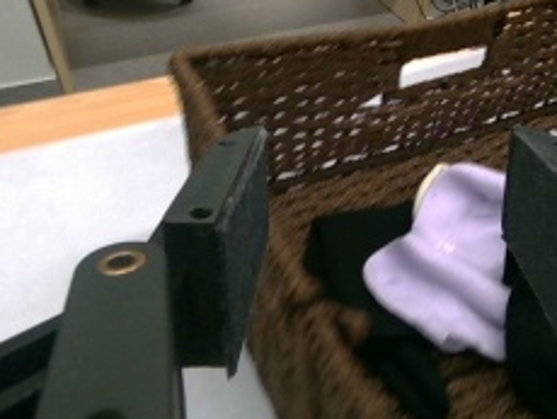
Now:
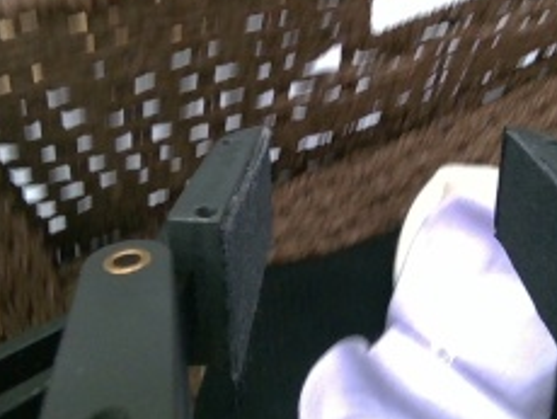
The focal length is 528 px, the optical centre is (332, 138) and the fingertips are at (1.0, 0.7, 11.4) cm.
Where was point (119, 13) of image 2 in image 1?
[281, 60]
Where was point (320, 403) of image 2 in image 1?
[376, 272]
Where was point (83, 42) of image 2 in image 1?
[260, 74]
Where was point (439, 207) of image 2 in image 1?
[438, 176]
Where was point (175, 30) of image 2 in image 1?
[302, 74]
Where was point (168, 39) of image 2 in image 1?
[297, 79]
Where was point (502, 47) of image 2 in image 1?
[473, 105]
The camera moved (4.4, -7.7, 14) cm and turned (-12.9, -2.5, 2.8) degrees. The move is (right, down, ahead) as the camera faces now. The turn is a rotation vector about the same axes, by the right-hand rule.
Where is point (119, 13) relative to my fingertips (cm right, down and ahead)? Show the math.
Same point in image 1: (281, 60)
Lens distortion: small
With the camera's turn undone = (281, 60) rotated by (12.9, 2.5, -2.8) degrees = (295, -65)
Shift in x = 295 - 119 = 176 px
Pixels from centre = 295 - 332 = -37 px
Depth = (focal length * move right - pixels from centre * move ahead) / shift = (528 * 4.4 - (-37) * 14) / 176 = (2323.2 - (-518)) / 176 = 2841.2 / 176 = 16.1 cm
Right of the camera = (x - centre x) * depth / focal length = (119 - 332) * 16.1 / 528 = -6.5 cm
Down from the camera = (y - centre y) * depth / focal length = (13 - 138) * 16.1 / 528 = -3.8 cm
Offset = (right, down, depth) - fingertips = (-6.5, -3.8, 16.1) - (1.0, 0.7, 11.4) = (-7.5, -4.5, 4.7) cm
Would closing now pinch that exact spot? no
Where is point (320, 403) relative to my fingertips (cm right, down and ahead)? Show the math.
Same point in image 1: (376, 272)
Lens distortion: small
With the camera's turn undone = (376, 272) rotated by (12.9, 2.5, -2.8) degrees = (401, 148)
Shift in y = 148 - 403 = -255 px
Pixels from centre = 148 - 138 = 10 px
Depth = (focal length * move down - pixels from centre * move ahead) / shift = (528 * (-7.7) - 10 * 14) / (-255) = (-4065.6 - 140) / (-255) = -4205.6 / (-255) = 16.5 cm
Right of the camera = (x - centre x) * depth / focal length = (320 - 332) * 16.5 / 528 = -0.4 cm
Down from the camera = (y - centre y) * depth / focal length = (403 - 138) * 16.5 / 528 = 8.3 cm
Offset = (right, down, depth) - fingertips = (-0.4, 8.3, 16.5) - (1.0, 0.7, 11.4) = (-1.4, 7.6, 5.1) cm
Would closing now pinch that exact spot? no
